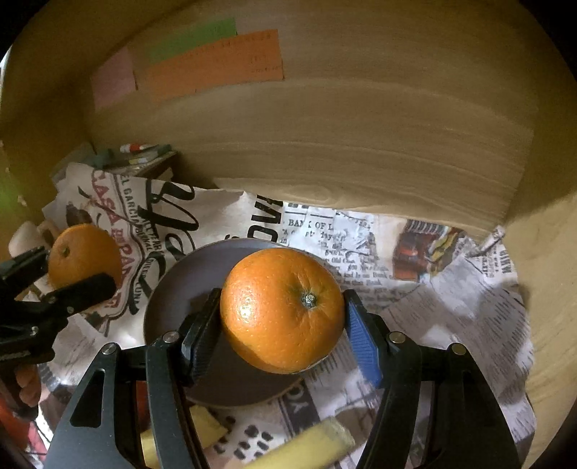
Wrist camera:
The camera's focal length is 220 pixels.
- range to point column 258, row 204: 289 mm
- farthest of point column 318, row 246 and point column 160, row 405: Point column 318, row 246
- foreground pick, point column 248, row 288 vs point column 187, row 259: Point column 248, row 288
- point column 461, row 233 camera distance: 237 mm
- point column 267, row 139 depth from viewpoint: 254 mm
